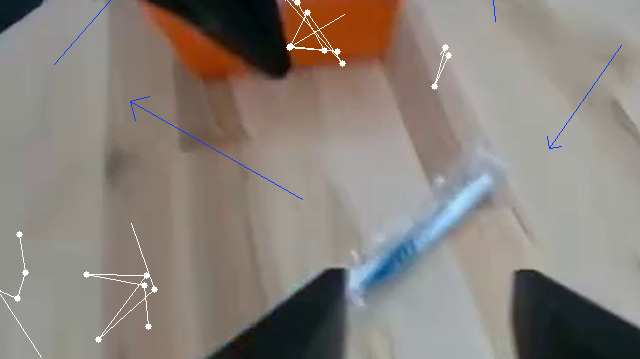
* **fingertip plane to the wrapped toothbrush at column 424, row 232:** 183 millimeters
